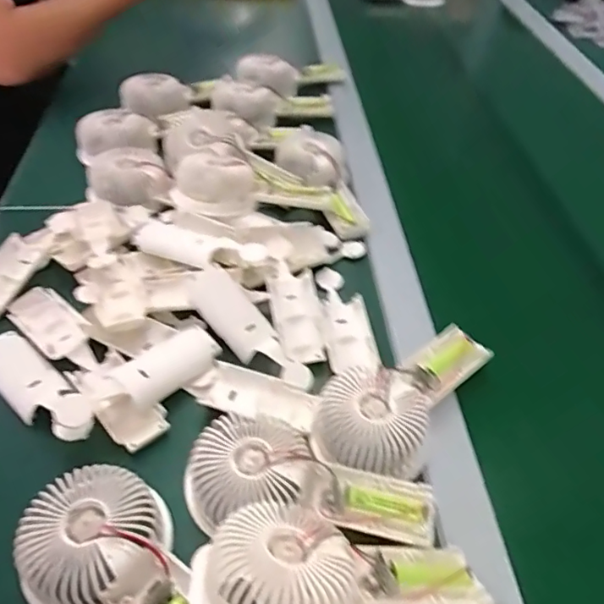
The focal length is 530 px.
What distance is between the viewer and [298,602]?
0.26 meters

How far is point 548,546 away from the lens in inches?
19.72

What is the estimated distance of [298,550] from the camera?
285mm

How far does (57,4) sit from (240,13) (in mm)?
446

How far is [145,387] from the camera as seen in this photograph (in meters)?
0.40

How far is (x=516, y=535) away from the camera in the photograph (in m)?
0.51

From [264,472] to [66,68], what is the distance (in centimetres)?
84.8

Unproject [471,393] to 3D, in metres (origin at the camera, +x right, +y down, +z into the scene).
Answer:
(0.185, 0.100, 0.575)

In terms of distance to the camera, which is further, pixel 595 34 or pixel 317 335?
pixel 595 34

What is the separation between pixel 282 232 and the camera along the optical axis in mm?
518

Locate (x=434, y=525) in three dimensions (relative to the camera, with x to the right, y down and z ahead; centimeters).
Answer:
(8.4, 14.3, 33.7)

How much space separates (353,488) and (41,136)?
0.58m

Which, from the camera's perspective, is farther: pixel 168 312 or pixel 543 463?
pixel 543 463

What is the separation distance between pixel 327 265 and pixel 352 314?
0.07m

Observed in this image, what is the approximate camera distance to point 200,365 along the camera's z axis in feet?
1.40

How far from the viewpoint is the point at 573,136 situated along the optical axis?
3.360 feet

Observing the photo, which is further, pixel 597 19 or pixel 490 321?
pixel 597 19

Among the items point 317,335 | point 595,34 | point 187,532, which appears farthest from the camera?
point 595,34

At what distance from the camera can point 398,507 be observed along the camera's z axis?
0.34 m

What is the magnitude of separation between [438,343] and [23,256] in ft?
1.29

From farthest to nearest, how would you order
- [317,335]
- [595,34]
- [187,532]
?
1. [595,34]
2. [317,335]
3. [187,532]

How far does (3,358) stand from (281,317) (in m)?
0.23

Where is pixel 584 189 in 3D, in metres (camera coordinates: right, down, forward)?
(0.553, -0.222, 1.036)
